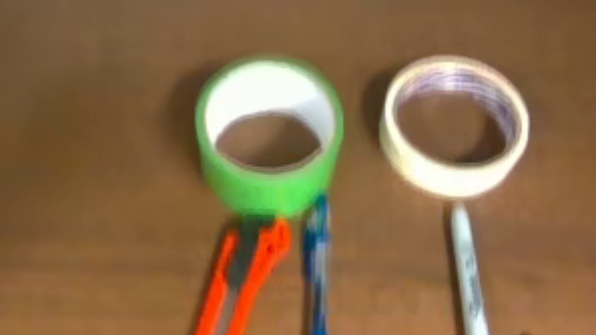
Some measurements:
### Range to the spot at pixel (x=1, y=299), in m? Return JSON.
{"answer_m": 0.380}

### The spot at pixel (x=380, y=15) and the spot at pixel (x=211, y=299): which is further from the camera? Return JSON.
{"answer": "spot at pixel (x=380, y=15)"}

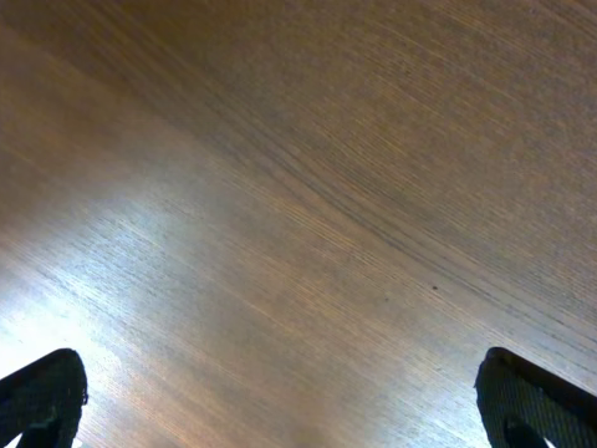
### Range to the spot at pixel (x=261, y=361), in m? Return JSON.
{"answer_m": 0.347}

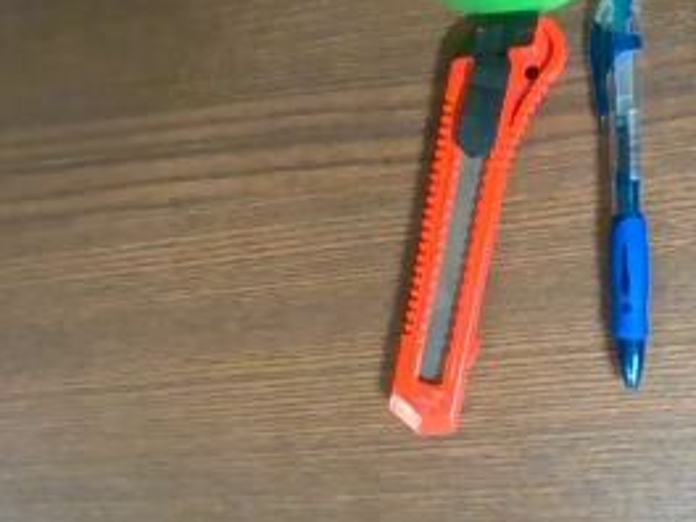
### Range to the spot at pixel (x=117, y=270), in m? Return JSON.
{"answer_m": 0.329}

